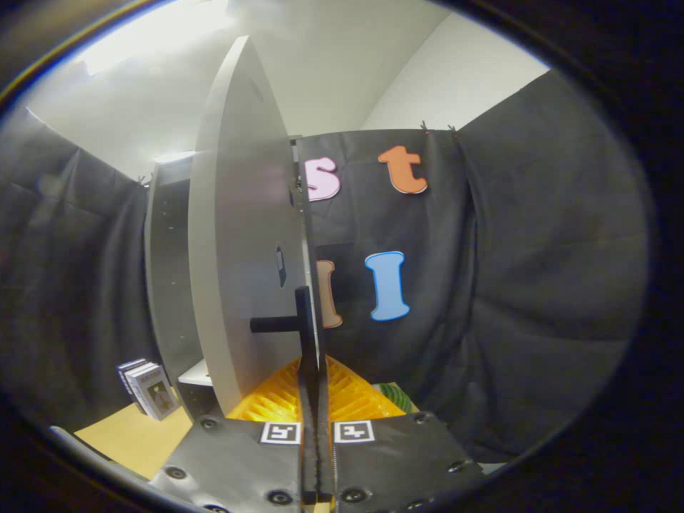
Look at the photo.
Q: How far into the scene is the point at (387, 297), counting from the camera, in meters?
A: 0.883 meters.
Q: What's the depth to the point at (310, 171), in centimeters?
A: 94.3 centimeters.
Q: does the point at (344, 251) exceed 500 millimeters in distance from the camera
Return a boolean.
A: True
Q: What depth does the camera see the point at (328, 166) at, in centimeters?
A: 93.9 centimeters.
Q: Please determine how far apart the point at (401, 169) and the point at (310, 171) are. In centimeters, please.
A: 38.9 centimeters.
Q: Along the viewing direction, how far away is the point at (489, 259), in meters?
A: 0.773 meters.
